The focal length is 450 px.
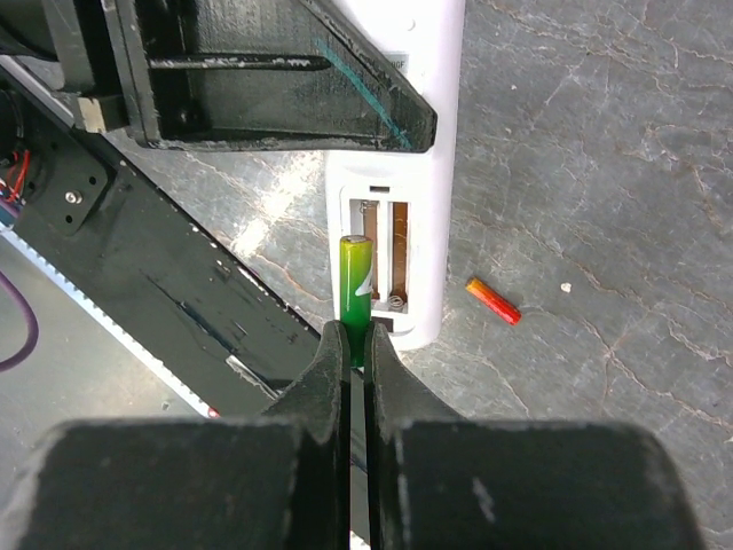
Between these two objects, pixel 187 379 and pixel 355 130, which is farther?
pixel 187 379

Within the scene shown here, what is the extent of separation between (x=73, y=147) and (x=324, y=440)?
369 millimetres

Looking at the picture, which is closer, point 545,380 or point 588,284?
point 588,284

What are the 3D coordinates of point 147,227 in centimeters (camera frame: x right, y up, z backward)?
(-17.1, 3.8, -35.1)

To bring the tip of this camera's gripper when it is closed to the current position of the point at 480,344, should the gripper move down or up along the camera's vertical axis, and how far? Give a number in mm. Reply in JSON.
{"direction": "down", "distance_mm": 32}

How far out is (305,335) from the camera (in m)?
0.348

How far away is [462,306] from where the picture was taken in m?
0.321

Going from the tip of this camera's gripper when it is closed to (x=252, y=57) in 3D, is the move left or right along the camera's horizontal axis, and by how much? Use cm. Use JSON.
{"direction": "left", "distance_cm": 2.9}

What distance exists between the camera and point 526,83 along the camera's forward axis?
0.280 meters

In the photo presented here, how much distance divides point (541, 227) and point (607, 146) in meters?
0.063

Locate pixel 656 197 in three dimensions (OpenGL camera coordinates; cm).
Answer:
(18.5, 4.9, -28.1)

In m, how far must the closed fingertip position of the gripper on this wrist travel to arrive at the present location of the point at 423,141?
0.063

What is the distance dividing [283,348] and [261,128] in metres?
0.241

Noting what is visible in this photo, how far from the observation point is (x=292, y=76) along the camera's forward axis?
129mm

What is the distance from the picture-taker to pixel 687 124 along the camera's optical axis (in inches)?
10.59

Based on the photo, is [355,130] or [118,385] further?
[118,385]

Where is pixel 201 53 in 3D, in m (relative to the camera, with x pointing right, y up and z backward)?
(-0.048, 0.065, -0.130)

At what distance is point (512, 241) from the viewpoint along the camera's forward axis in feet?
0.997

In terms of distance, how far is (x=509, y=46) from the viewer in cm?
27.7

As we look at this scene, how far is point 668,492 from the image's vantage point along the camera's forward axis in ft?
0.101

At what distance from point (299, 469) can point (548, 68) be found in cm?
29.9

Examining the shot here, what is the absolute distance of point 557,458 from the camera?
0.106ft

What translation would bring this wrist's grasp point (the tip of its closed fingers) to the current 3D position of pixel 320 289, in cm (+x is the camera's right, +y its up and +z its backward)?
(-3.1, 0.8, -18.9)

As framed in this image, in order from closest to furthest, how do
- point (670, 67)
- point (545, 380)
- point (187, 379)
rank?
1. point (670, 67)
2. point (545, 380)
3. point (187, 379)

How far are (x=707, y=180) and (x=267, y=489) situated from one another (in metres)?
0.330

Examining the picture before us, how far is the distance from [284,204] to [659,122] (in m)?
0.249

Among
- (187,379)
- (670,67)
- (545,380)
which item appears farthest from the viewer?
(187,379)
